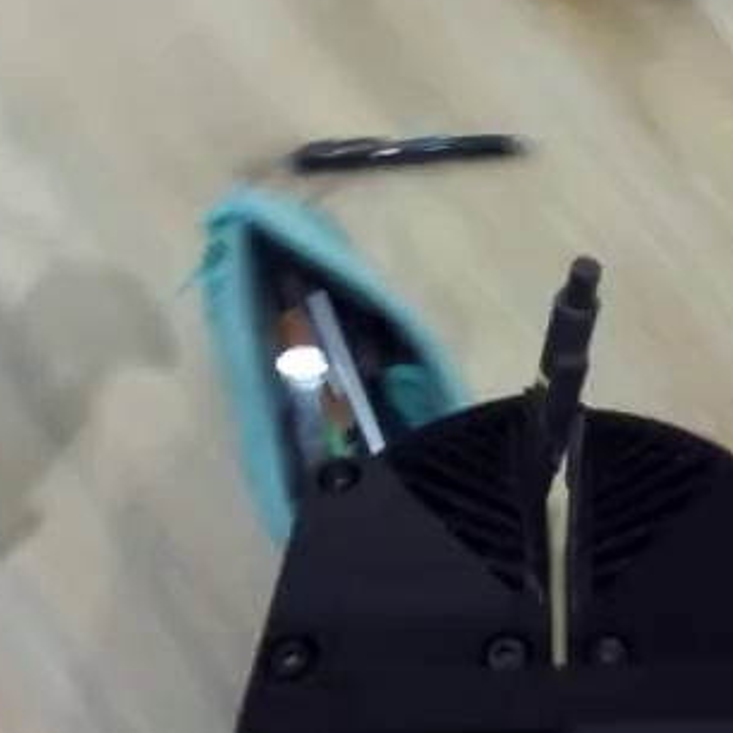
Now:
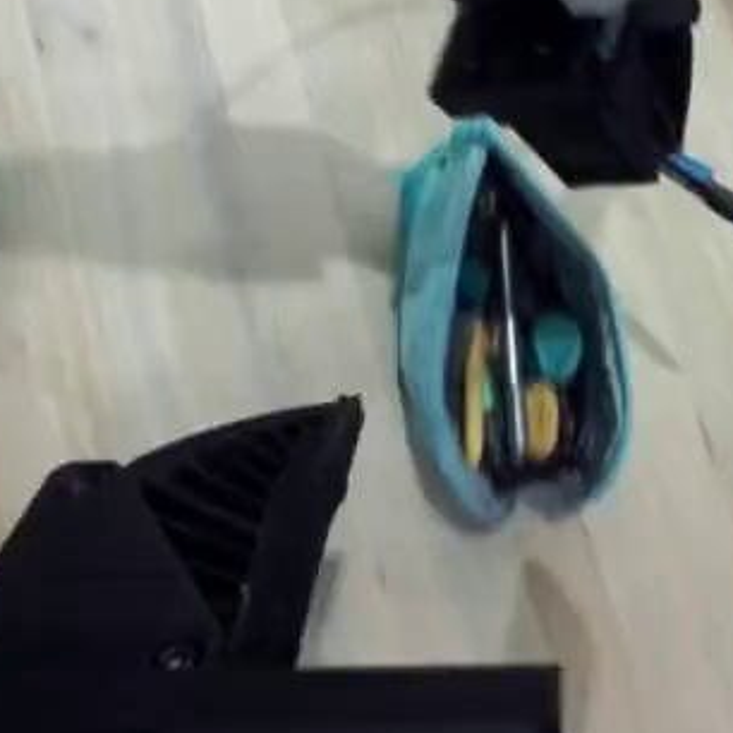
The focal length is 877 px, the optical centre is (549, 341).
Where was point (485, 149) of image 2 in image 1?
[244, 228]
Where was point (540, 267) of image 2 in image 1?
[370, 323]
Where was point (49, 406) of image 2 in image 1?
out of view
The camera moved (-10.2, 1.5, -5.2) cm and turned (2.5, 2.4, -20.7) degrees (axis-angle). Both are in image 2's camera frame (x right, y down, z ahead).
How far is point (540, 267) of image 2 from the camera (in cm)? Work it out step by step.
Match in image 1: (370, 323)
Lens distortion: small
Without the rotation = (370, 323) rotated by (-2.5, -2.4, 20.7) degrees = (344, 291)
Disparity in x = 344 − 540 = -196 px
Pixels from centre = 344 − 549 = -205 px
Depth = (focal length × move right − pixels from centre × move ahead) / disparity = (877 × (-10.2) − (-205) × (-5.2)) / (-196) = (-8945.4 − 1066) / (-196) = -10011.4 / (-196) = 51.1 cm
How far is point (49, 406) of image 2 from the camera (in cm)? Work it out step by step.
Match in image 1: out of view, so can't triangulate
Estimated depth ≈ 44.9 cm
